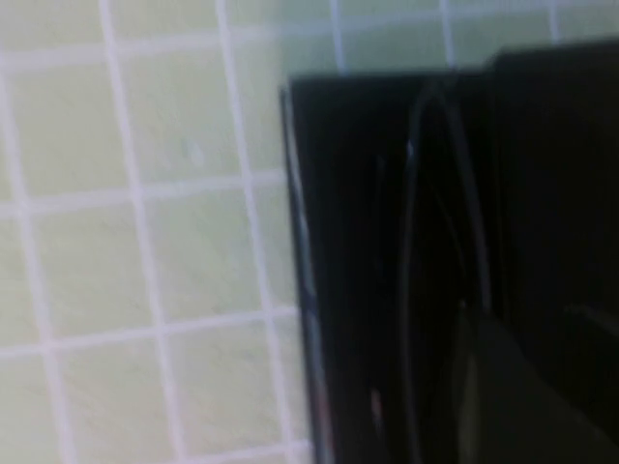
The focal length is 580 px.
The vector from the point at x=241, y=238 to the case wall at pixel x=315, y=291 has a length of 0.044 meters.
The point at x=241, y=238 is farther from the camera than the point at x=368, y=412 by 0.032 meters.
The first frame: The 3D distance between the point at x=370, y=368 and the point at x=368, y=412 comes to 0.015 meters.
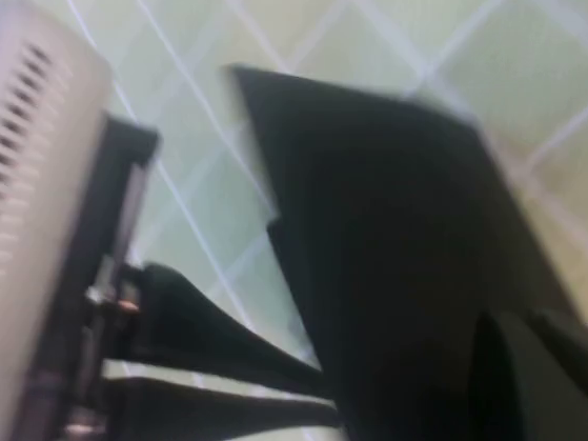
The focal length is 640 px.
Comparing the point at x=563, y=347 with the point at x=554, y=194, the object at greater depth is the point at x=554, y=194.
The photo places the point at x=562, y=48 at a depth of 0.203 meters.
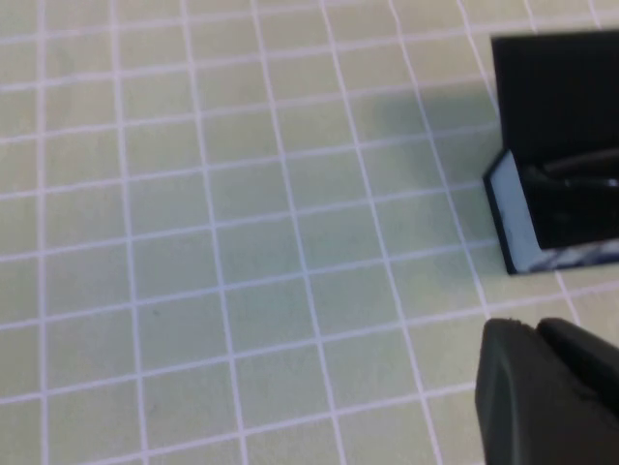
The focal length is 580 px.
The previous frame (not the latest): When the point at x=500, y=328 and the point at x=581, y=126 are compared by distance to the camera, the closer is the point at x=500, y=328.
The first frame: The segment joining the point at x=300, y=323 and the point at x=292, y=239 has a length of 0.032 meters.
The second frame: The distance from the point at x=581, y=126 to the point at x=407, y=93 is 0.063 meters.
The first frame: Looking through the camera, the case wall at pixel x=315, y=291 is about 0.196 meters away.
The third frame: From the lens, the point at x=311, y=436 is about 0.301 meters away.
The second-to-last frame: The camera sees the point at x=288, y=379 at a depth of 0.182 meters.
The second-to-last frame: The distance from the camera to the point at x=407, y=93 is 0.237 meters.
